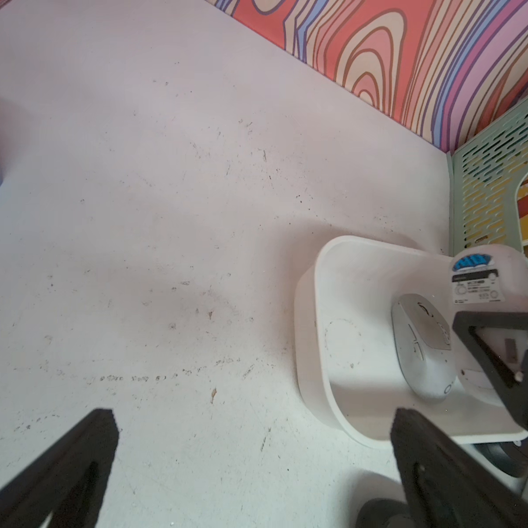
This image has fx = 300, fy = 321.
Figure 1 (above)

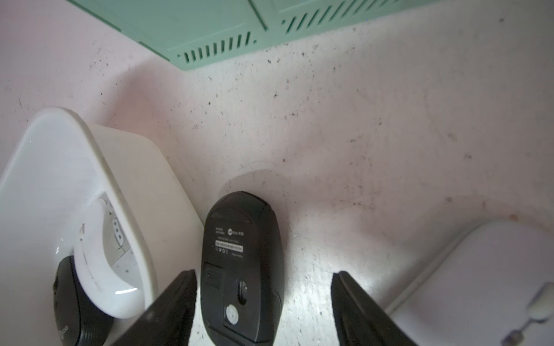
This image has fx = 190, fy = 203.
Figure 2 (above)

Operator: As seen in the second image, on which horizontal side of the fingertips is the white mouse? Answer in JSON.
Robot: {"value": "left"}
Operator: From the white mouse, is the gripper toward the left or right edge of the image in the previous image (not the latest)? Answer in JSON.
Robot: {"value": "left"}
